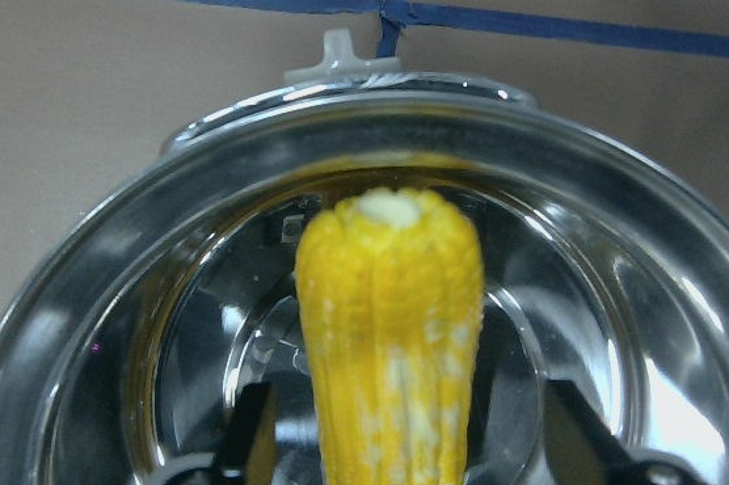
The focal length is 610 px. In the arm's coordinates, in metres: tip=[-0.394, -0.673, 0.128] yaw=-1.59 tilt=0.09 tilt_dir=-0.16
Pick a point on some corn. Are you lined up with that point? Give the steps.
Corn: at (388, 273)
Spot straight below the gripper: (397, 368)
Offset right in the picture ≈ -0.003 m
Offset up in the picture ≈ 0.032 m
Picture right, in the arm's axes = (cos(yaw), sin(yaw)) = (cos(-1.59), sin(-1.59)) = (-0.019, -1.000)
Picture up, in the arm's axes = (-sin(yaw), cos(yaw)) = (1.000, -0.019)
Move = offset right × picture right + offset up × picture up = -0.003 × (-0.019, -1.000) + 0.032 × (1.000, -0.019) = (0.032, 0.002) m
Target = tip + move = (-0.394, -0.673) + (0.032, 0.002) = (-0.362, -0.671) m
Length of the move = √(0.032² + 0.002²) = 0.032 m
Lined up (within 0.02 m)? 0.032 ≥ 0.02, so no
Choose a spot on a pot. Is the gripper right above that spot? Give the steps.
Pot: at (624, 292)
Spot straight below the gripper: (397, 368)
Offset right in the picture ≈ 0.081 m
Offset up in the picture ≈ 0.019 m
Picture right, in the arm's axes = (cos(yaw), sin(yaw)) = (cos(-1.59), sin(-1.59)) = (-0.019, -1.000)
Picture up, in the arm's axes = (-sin(yaw), cos(yaw)) = (1.000, -0.019)
Move = offset right × picture right + offset up × picture up = 0.081 × (-0.019, -1.000) + 0.019 × (1.000, -0.019) = (0.017, -0.081) m
Target = tip + move = (-0.394, -0.673) + (0.017, -0.081) = (-0.377, -0.754) m
Length of the move = √(0.017² + (-0.081)²) = 0.083 m
Lined up (within 0.02 m)? 0.083 ≥ 0.02, so no
